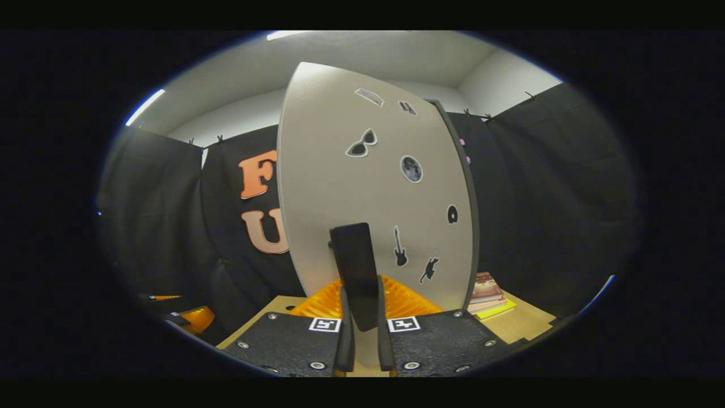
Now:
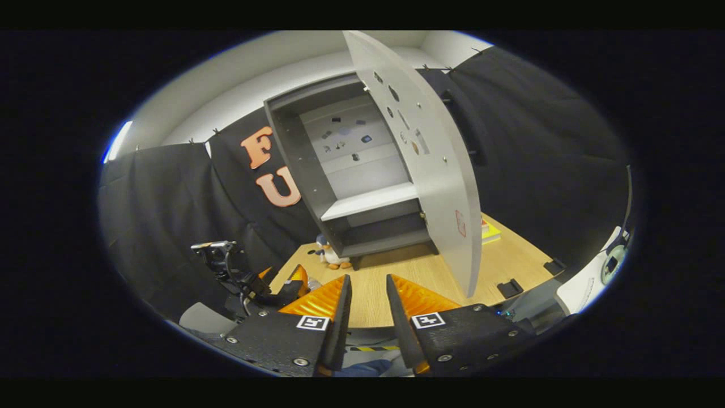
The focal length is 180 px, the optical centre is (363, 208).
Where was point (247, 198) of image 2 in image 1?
[226, 230]
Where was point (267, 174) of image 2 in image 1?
[257, 210]
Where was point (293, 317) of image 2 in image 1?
on the gripper
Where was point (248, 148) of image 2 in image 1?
[245, 172]
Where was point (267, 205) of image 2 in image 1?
[248, 245]
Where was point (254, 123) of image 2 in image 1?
[260, 143]
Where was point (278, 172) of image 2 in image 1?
[271, 212]
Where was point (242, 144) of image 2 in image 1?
[241, 164]
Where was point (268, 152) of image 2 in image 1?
[267, 183]
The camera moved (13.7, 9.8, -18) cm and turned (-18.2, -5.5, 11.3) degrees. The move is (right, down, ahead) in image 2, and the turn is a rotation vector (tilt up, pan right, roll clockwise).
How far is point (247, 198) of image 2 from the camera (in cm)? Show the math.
Same point in image 1: (226, 230)
Lens distortion: too large to triangulate
Depth by eye ≈ 107.3 cm
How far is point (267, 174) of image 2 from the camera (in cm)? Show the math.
Same point in image 1: (257, 210)
Lens distortion: too large to triangulate
Depth by eye ≈ 110.6 cm
